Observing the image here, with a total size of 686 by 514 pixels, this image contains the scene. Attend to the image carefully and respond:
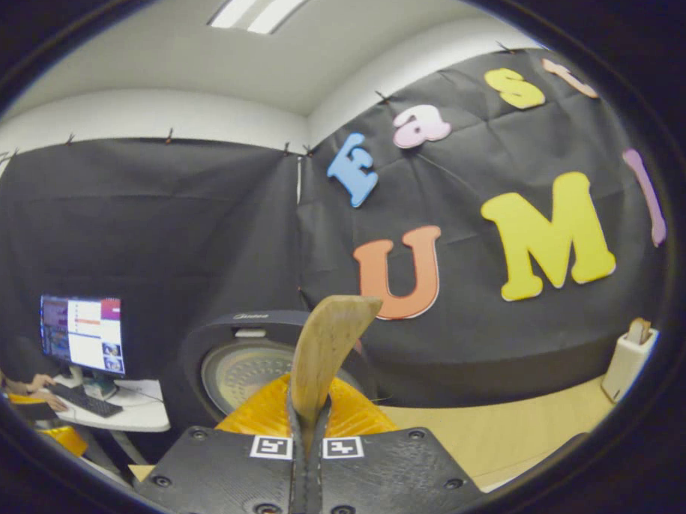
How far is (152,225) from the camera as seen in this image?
0.865 m

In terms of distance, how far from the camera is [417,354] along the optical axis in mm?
710

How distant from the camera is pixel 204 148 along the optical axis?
1.035m

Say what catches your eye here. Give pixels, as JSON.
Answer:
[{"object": "chopstick holder", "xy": [626, 357]}, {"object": "spoon handle", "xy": [326, 349]}]

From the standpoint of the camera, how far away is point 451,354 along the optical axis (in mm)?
631

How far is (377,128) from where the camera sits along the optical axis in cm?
96.3

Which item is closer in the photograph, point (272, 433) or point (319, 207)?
point (272, 433)

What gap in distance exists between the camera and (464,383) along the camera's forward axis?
0.582 meters

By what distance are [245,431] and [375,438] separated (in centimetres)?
4.9

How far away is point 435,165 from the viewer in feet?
2.460

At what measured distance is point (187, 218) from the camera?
976mm

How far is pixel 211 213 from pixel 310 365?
1.127m

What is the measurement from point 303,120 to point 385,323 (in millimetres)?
2035

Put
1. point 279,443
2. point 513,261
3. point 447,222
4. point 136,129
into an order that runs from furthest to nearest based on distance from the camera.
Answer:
point 136,129
point 447,222
point 513,261
point 279,443

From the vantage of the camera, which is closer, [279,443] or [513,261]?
[279,443]

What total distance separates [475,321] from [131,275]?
1293mm

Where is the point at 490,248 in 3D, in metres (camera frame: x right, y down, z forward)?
(0.416, -0.038, 0.606)

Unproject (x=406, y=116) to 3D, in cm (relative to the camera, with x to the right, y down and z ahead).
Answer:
(28.0, -65.1, 83.7)
